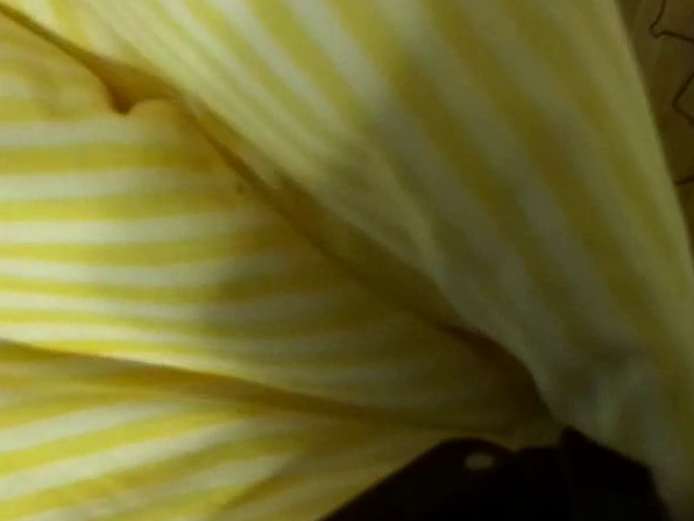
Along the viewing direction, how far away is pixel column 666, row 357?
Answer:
11.4 centimetres
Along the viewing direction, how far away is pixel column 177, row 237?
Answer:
15.0 centimetres
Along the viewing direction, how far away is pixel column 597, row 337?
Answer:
12.0 centimetres
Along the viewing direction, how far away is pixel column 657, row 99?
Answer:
157.1 centimetres
